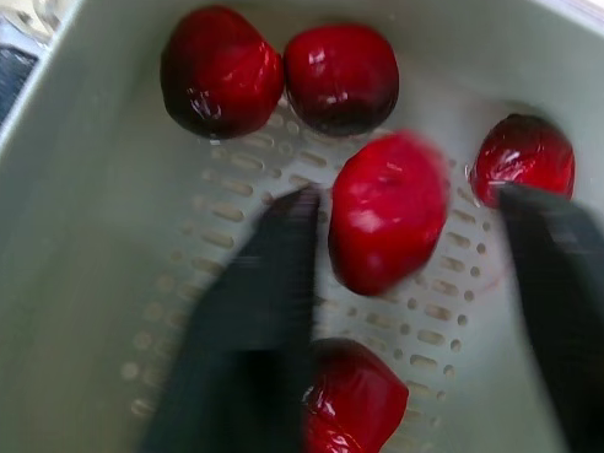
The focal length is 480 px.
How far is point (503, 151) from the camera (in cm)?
13.6
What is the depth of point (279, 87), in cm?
12.3
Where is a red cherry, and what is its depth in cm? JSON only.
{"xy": [389, 194], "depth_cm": 9.1}
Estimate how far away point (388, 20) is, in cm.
12.2
